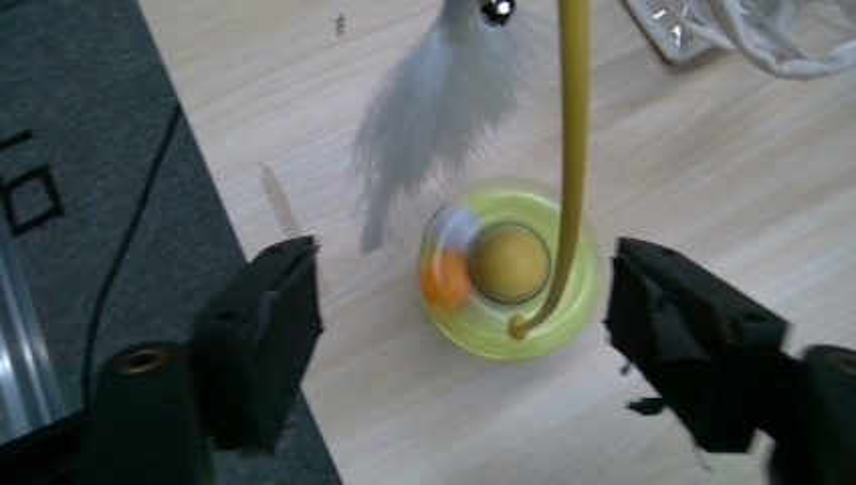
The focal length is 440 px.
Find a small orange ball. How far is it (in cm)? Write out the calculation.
Pixel: (445, 273)
Edges: (439, 253), (449, 305)
Apparent span = sqrt((449 - 439)^2 + (305 - 253)^2) = 53 px
True span: about 2.4 cm
Distance from the camera = focal length * true span / apparent span = 440 * 2.4 / 53 = 19.9 cm
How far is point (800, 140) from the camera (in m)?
0.27
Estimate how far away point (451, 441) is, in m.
0.24
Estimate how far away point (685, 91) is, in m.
0.28
